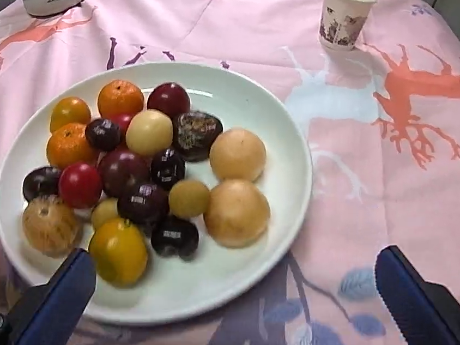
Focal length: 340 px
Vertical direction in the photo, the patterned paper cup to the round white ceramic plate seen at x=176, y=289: down.
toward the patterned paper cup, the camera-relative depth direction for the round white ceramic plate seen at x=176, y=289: farther
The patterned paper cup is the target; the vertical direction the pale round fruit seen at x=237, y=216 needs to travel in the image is up.
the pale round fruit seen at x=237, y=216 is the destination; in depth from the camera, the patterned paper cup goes closer
